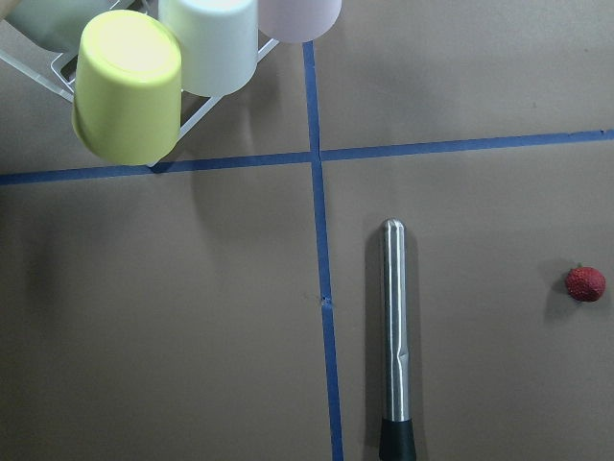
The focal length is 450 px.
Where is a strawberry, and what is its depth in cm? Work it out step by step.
Position in the image: (585, 282)
Endpoints: (585, 267), (585, 301)
Size in the image = 301 − 267 = 34 px
True size ≈ 2.9 cm
Depth = focal length × true size ÷ size in the image = 450 × 2.9 ÷ 34 = 38.4 cm
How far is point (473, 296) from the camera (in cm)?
40.3
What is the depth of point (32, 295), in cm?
40.9
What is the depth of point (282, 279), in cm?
40.6
